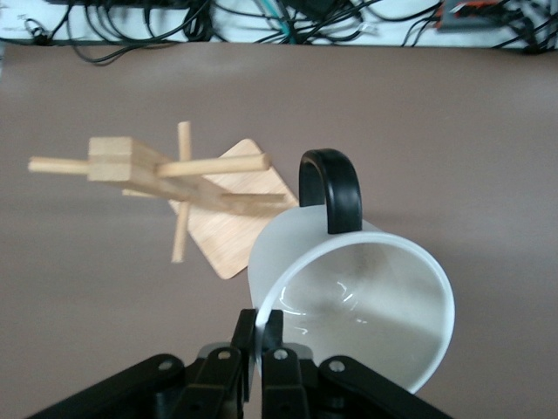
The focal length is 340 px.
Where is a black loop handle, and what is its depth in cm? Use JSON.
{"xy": [330, 188], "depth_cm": 13.9}
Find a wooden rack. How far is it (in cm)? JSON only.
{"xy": [158, 174], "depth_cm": 21.9}
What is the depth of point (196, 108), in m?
0.541
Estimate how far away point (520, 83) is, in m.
0.503
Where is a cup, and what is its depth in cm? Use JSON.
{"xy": [349, 306], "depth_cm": 21.8}
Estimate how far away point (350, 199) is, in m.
0.138
